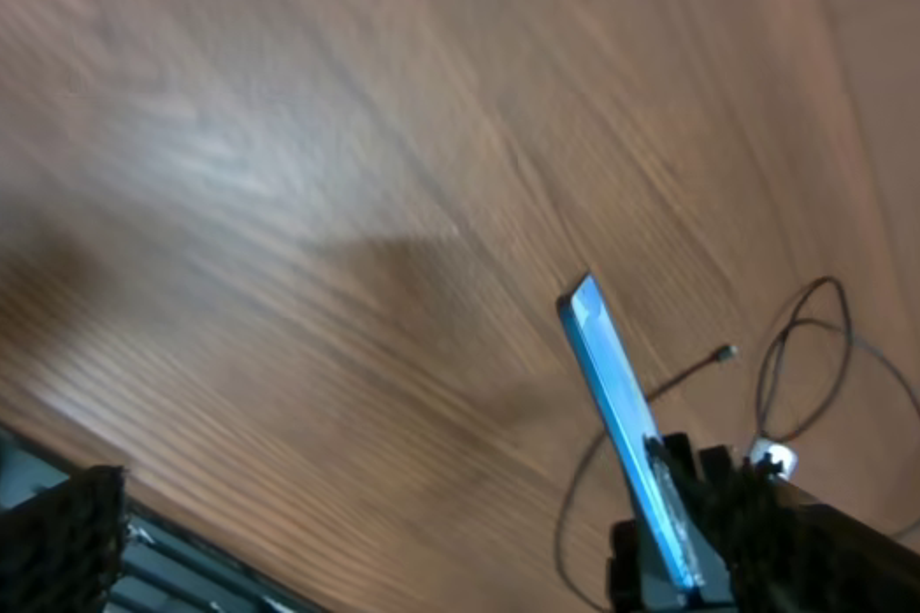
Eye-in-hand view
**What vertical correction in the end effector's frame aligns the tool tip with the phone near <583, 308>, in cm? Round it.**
down 5 centimetres

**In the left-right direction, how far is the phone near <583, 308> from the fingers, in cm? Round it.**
right 9 centimetres

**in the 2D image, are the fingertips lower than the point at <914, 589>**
no

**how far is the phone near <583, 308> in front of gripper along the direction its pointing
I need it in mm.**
174 millimetres

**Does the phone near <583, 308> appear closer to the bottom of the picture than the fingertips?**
no

